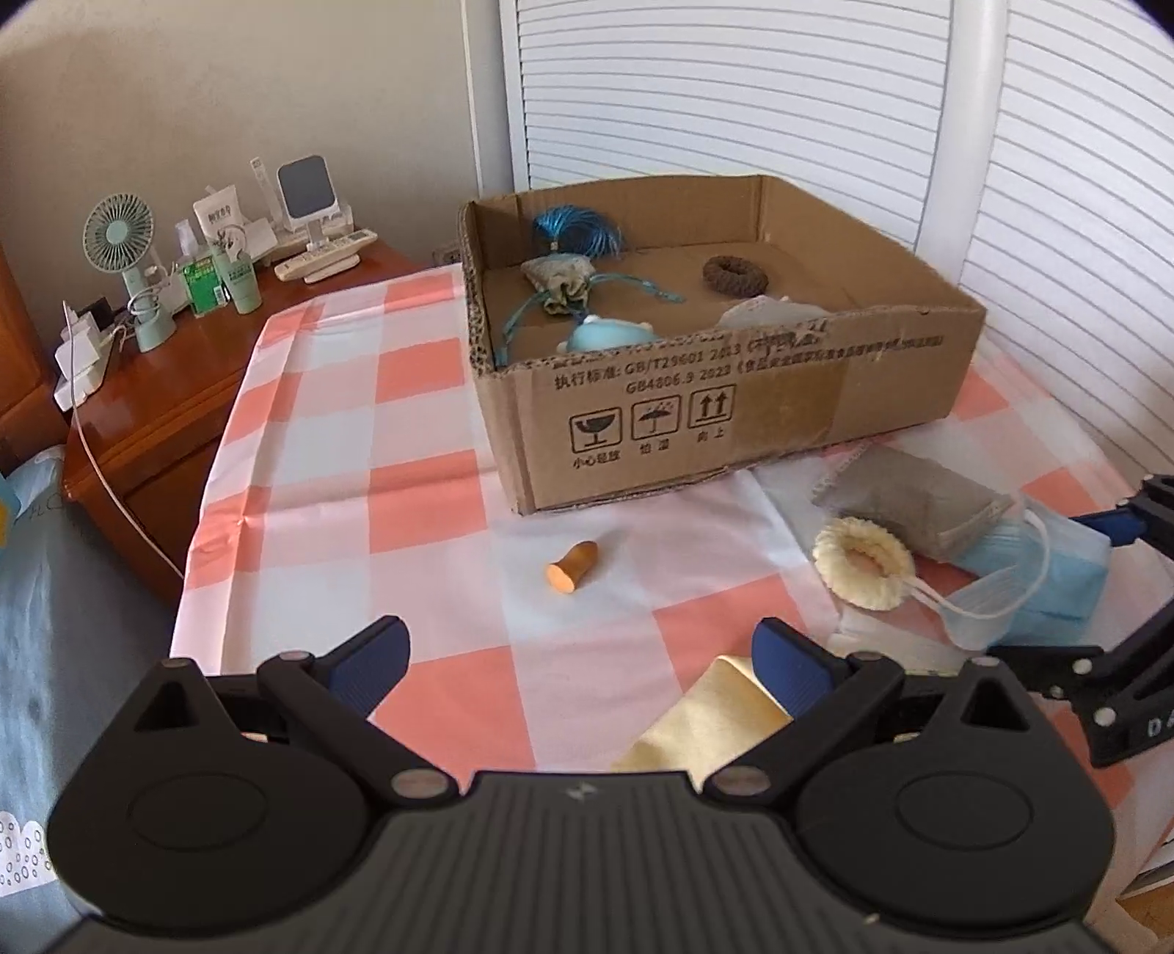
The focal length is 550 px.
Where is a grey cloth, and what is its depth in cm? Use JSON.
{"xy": [927, 505], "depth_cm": 20.2}
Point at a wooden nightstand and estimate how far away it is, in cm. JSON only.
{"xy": [156, 419], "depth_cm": 41.5}
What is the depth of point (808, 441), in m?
0.25
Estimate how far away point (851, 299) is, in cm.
32.8
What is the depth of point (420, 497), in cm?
25.1
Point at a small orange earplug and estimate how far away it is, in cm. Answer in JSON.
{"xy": [564, 574], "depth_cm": 20.8}
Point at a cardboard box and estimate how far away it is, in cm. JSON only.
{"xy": [703, 402], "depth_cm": 21.3}
